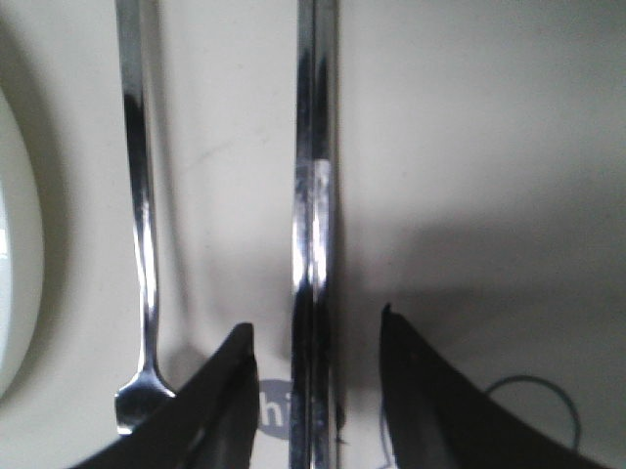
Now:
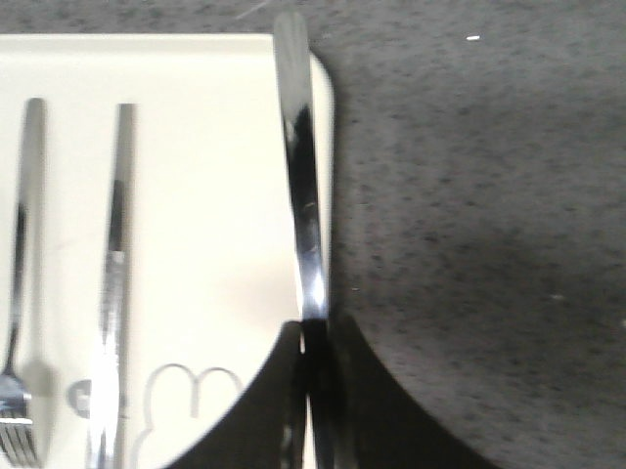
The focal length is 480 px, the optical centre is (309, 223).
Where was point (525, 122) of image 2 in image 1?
out of view
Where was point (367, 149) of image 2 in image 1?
out of view
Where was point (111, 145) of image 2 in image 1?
out of view
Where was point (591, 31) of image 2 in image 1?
out of view
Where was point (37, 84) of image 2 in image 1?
out of view
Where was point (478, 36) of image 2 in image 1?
out of view
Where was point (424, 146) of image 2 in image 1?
out of view
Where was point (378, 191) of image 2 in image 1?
out of view
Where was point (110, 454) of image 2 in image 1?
out of view
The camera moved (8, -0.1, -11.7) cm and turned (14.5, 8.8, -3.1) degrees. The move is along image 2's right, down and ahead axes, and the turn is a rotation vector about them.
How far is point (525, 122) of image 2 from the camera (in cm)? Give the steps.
In image 1: out of view, so can't triangulate
Depth by eye ≈ 21.9 cm
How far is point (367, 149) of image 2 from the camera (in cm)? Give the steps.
In image 1: out of view, so can't triangulate
Depth by eye ≈ 23.0 cm
